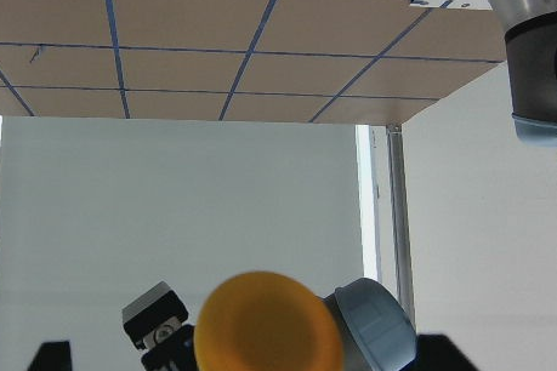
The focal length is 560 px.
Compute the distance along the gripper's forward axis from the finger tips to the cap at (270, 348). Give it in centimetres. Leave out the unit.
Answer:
1.8
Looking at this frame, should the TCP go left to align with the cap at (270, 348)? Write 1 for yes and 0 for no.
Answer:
0
